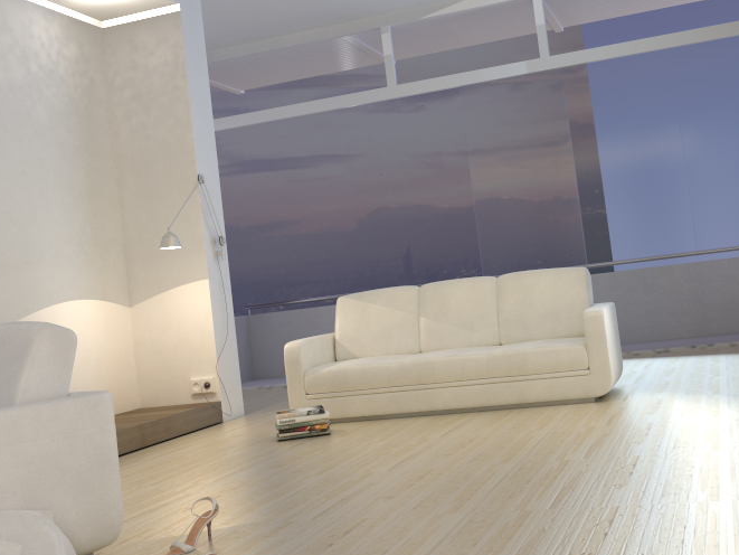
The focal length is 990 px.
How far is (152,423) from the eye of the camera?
6.67m

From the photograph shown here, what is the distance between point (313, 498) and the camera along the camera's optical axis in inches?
164

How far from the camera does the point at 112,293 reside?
25.0ft

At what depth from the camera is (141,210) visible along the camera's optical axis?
7770mm

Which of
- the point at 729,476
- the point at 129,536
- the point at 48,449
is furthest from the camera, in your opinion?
the point at 129,536

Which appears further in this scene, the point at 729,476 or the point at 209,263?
the point at 209,263

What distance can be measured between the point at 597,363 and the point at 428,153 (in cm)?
956

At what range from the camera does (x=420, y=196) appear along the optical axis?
15.2 meters

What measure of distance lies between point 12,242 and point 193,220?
1.44 m

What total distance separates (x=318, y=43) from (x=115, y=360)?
428 cm

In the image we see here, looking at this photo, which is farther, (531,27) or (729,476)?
(531,27)

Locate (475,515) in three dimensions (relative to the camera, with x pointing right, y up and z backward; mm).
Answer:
(370, -825, -3492)

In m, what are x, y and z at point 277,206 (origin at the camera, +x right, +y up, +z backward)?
(-1.33, 1.03, -14.41)

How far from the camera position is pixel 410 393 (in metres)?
6.46

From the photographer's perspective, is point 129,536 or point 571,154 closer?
point 129,536

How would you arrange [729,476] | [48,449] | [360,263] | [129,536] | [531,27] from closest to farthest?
[48,449]
[729,476]
[129,536]
[531,27]
[360,263]

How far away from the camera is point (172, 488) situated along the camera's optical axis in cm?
485

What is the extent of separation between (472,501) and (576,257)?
19.1 ft

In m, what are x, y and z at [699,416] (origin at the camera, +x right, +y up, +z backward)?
(1.68, -0.71, -5.04)

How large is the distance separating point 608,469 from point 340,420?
2.90m

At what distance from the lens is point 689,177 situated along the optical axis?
8863 millimetres

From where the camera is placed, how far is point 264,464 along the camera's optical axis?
5.23m

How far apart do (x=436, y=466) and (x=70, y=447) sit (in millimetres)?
1810
